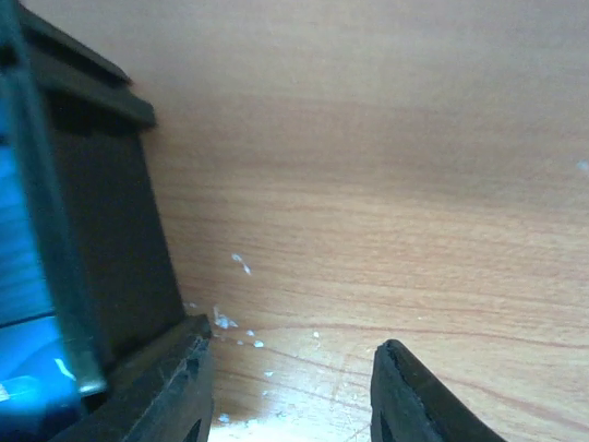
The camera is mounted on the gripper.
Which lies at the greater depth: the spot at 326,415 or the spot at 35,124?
the spot at 326,415

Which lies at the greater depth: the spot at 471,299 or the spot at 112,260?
the spot at 471,299

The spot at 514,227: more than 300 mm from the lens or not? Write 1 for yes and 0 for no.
0

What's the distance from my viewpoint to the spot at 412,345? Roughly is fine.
168 mm

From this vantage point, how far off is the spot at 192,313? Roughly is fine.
179 mm

